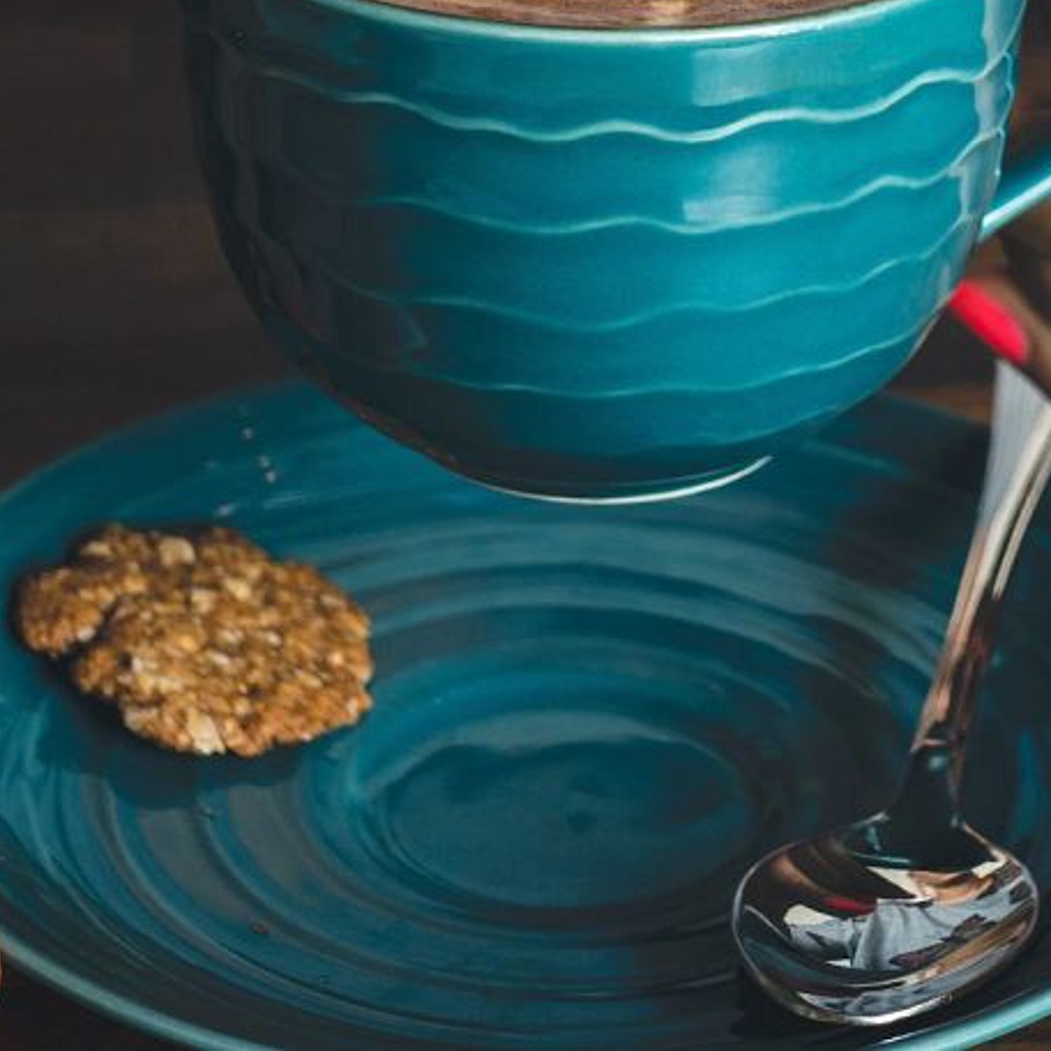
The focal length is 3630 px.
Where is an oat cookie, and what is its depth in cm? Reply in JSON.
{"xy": [201, 639], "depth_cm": 49.9}
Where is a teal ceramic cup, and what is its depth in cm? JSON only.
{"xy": [621, 199], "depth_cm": 42.5}
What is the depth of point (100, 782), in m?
0.481
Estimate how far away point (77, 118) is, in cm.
67.2
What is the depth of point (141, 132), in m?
0.667
